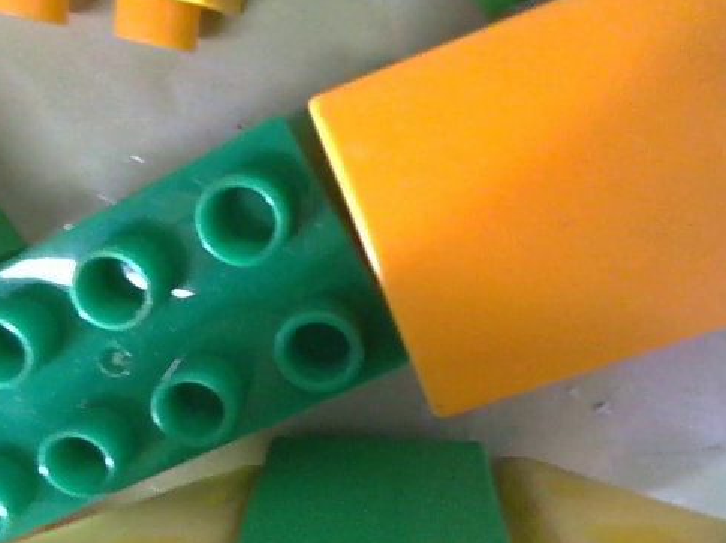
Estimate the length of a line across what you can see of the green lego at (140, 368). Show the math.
Real size ≈ 3.1 cm
Opposite edges: (74, 227), (183, 459)
Apparent size = √((183 − 74)² + (459 − 227)²) = 256 px
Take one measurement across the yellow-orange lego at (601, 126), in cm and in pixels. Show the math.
Real size ≈ 3.1 cm
Opposite edges: (552, 1), (685, 336)
Apparent size = √((685 − 552)² + (336 − 1)²) = 360 px
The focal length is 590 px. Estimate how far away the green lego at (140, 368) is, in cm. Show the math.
Depth = focal length × real size / apparent size = 590 × 3.1 / 256 = 7.1 cm
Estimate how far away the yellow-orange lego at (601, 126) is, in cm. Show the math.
Depth = focal length × real size / apparent size = 590 × 3.1 / 360 = 5.1 cm
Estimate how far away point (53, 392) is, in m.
0.071
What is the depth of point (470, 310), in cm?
5.2
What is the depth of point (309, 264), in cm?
6.5
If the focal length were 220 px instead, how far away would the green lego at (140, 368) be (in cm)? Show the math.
Depth = focal length × real size / apparent size = 220 × 3.1 / 256 = 2.7 cm
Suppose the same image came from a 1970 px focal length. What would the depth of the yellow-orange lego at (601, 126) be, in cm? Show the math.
Depth = focal length × real size / apparent size = 1970 × 3.1 / 360 = 17.0 cm
